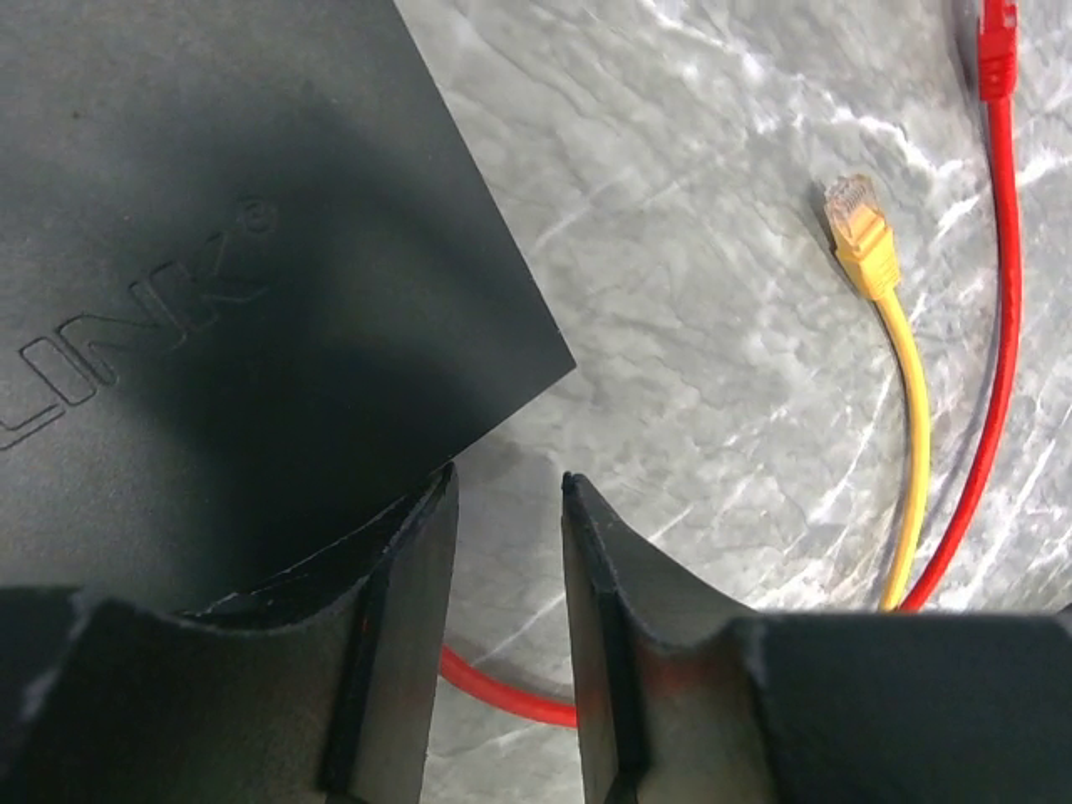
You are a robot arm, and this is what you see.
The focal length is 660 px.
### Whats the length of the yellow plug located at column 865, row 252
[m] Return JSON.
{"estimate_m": 0.036}

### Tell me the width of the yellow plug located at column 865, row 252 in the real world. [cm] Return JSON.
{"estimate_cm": 1.5}

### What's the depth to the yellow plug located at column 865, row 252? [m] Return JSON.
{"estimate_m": 0.181}

